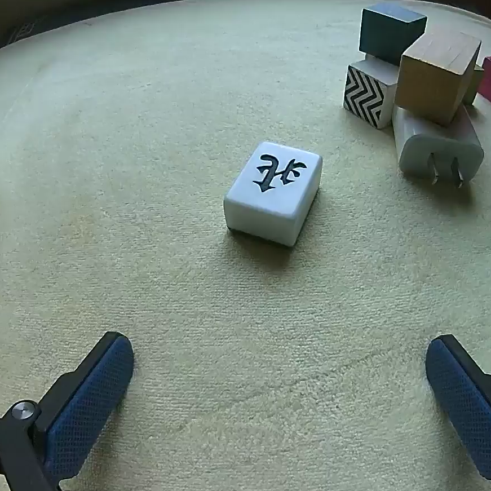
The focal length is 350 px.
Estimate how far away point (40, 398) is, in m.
0.095
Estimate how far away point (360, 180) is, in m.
0.155
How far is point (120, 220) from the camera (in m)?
0.144
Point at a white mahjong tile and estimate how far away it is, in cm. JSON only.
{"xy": [274, 192], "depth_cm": 12.2}
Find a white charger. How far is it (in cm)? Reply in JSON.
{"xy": [437, 149], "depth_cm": 13.9}
